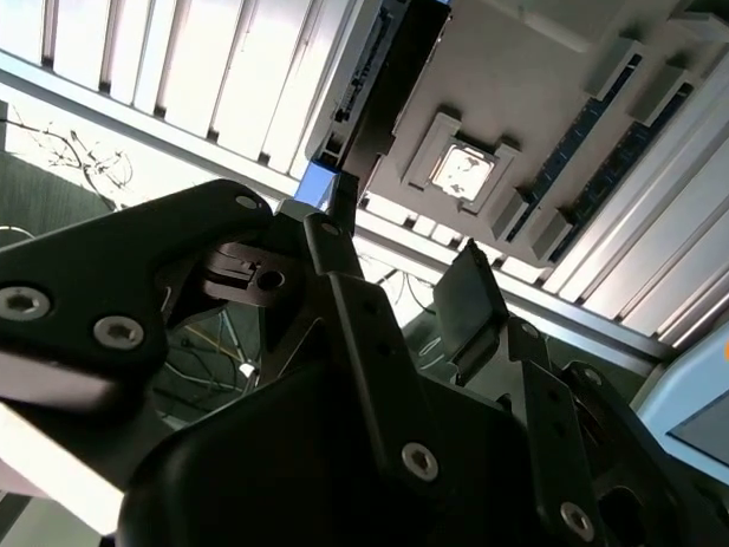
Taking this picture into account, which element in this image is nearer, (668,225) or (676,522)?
(676,522)

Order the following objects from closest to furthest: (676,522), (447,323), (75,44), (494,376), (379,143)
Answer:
(676,522) → (494,376) → (447,323) → (379,143) → (75,44)

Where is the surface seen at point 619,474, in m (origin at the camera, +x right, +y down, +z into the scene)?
(0.054, 0.042, 0.097)

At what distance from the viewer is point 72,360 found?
2.38 inches

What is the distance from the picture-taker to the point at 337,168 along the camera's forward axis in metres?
0.18

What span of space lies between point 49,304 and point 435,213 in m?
0.30

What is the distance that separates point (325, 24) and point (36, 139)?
126.8cm

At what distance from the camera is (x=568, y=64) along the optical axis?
28.8 cm

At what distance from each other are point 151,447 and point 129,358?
0.01 metres

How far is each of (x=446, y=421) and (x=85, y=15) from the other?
0.35m

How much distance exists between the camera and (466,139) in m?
0.32

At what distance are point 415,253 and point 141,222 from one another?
0.997ft

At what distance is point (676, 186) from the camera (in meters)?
0.33

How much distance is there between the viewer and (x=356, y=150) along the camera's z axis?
7.00 inches

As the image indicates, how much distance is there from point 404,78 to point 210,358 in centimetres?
153.4

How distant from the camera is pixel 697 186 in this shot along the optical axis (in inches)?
13.00

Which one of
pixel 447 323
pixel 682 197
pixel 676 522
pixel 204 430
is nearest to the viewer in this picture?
pixel 204 430

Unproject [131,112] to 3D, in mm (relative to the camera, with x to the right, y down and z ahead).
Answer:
(-167, -115, 332)

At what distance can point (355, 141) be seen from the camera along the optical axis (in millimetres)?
176

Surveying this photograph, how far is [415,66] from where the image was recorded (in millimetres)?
160

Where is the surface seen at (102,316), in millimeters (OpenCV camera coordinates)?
(-38, 6, 67)

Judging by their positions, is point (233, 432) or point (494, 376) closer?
point (233, 432)

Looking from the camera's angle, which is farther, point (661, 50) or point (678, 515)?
point (661, 50)
